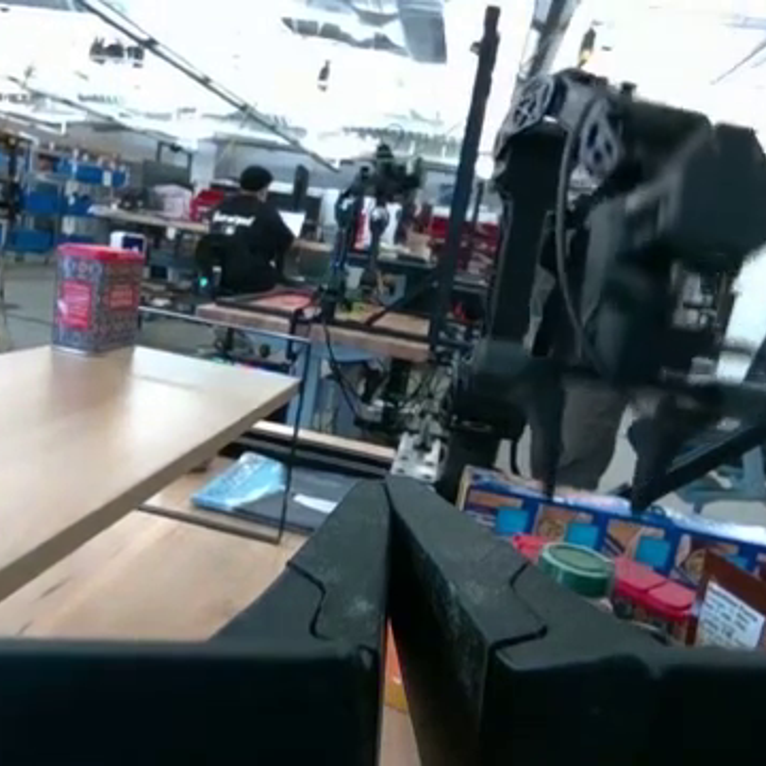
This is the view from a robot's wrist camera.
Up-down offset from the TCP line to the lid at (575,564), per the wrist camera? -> 17.1 centimeters down
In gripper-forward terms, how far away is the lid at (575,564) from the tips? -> 23.5 centimeters
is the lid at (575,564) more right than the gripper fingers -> yes
